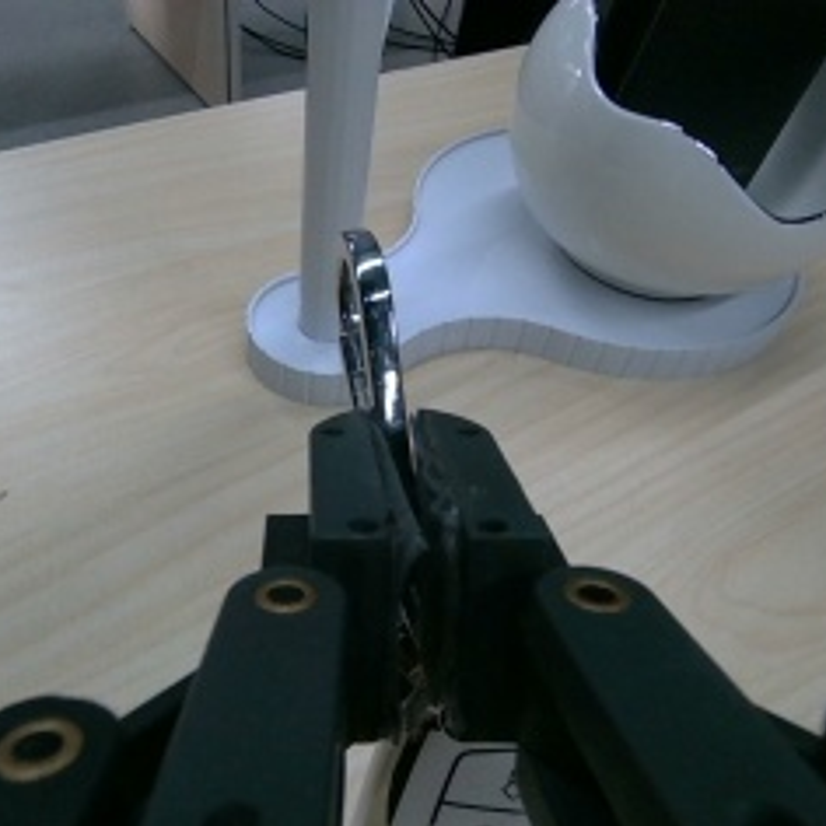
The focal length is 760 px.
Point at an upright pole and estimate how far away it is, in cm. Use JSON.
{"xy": [344, 141], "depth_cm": 22.2}
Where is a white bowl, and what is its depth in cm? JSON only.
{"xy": [642, 211], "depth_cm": 25.6}
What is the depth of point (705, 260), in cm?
26.2
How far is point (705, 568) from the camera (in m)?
0.238
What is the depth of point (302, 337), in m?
0.277
